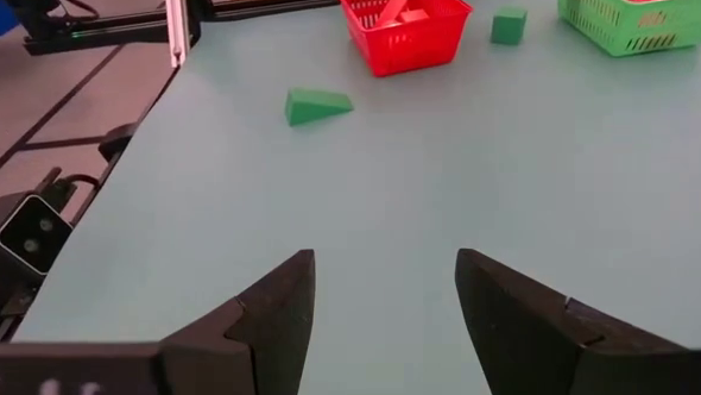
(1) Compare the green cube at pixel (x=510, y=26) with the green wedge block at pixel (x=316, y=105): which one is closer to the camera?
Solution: the green wedge block
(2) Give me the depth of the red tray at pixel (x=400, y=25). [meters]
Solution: roughly 0.362 m
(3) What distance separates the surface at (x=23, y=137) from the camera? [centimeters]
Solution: roughly 208.0 cm
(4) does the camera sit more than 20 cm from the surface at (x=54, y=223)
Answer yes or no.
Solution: yes
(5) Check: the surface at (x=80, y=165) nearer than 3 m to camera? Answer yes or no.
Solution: yes
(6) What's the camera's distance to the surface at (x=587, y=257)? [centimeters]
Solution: roughly 22.6 cm
